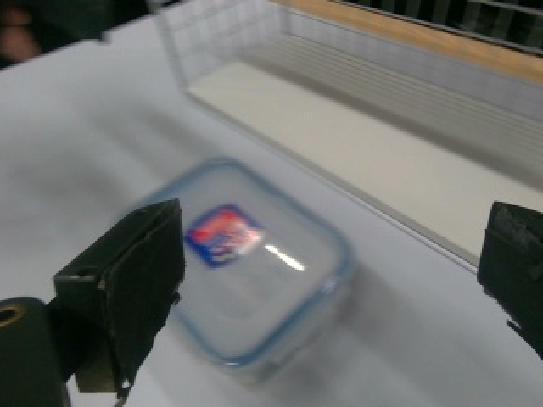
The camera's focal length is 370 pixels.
Question: Find any container. Give the pixel, then the depth in centimetres.
Answer: 248,273, 18 cm

